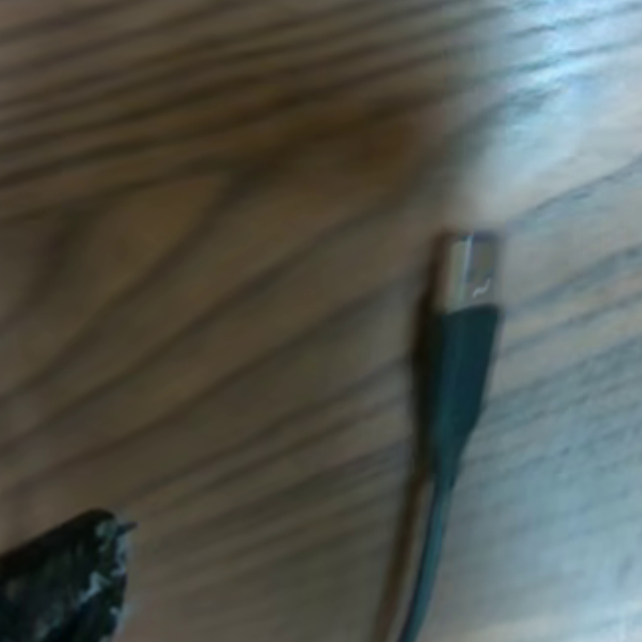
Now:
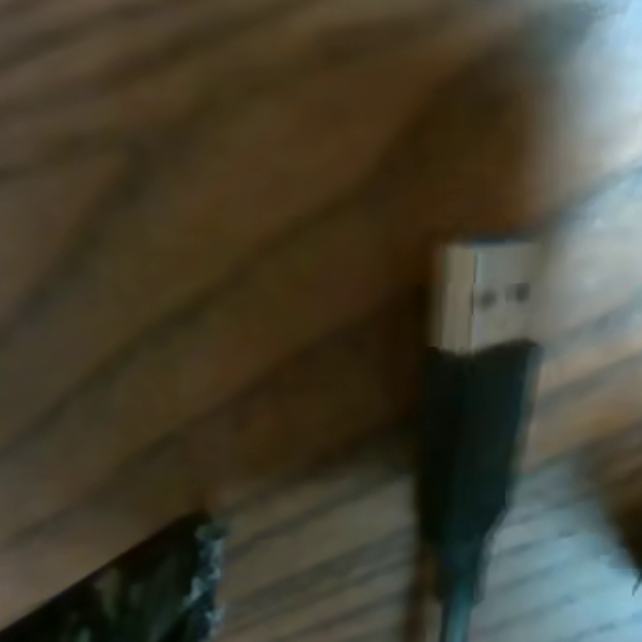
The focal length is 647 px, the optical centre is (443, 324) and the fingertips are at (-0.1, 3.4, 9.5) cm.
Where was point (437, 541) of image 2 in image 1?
[427, 440]
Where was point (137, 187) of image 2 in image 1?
[240, 194]
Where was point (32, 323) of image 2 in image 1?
[155, 285]
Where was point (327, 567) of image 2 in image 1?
[349, 466]
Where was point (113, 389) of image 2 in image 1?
[208, 332]
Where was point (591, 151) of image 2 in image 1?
[541, 181]
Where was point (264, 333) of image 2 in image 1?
[317, 295]
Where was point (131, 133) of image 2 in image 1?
[238, 158]
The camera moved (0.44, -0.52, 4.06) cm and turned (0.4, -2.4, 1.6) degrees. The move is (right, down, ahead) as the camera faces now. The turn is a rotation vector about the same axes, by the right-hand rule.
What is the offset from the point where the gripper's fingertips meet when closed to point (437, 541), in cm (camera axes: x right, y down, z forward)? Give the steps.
Same point in image 1: (427, 440)
Lens distortion: small
With the camera's turn undone = (427, 440) rotated by (-0.4, 2.4, -1.6) degrees = (457, 445)
Shift in y = 445 - 541 = -96 px
Pixels from centre = 445 - 324 = 121 px
Depth = (focal length · move down - pixels from centre · move ahead) / shift = (647 · (-0.52) - 121 · 4.06) / (-96) = (-336.44 - 491.26) / (-96) = -827.7 / (-96) = 8.6 cm
Right of the camera = (x - centre x) · depth / focal length = (437 - 443) · 8.6 / 647 = -0.1 cm
Down from the camera = (y - centre y) · depth / focal length = (541 - 324) · 8.6 / 647 = 2.9 cm
Offset = (right, down, depth) - fingertips = (-0.1, 2.9, 8.6) - (-0.1, 3.4, 9.5) = (0.0, -0.5, -0.9) cm
Is that point where the fingertips would close? yes
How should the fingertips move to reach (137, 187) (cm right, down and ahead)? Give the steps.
Same point in image 1: (240, 194)
Lens distortion: small
With the camera's turn undone = (240, 194) rotated by (-0.4, 2.4, -1.6) degrees = (266, 206)
Shift in x = 266 - 137 = 129 px
Pixels from centre = 266 - 443 = -177 px
Depth = (focal length · move right - pixels from centre · move ahead) / shift = (647 · 0.44 - (-177) · 4.06) / 129 = (284.68 - (-718.62)) / 129 = 1003.3 / 129 = 7.8 cm
Right of the camera = (x - centre x) · depth / focal length = (137 - 443) · 7.8 / 647 = -3.7 cm
Down from the camera = (y - centre y) · depth / focal length = (187 - 324) · 7.8 / 647 = -1.7 cm
Offset = (right, down, depth) - fingertips = (-3.7, -1.7, 7.8) - (-0.1, 3.4, 9.5) = (-3.6, -5.1, -1.7) cm
Is that point where the fingertips would close? no
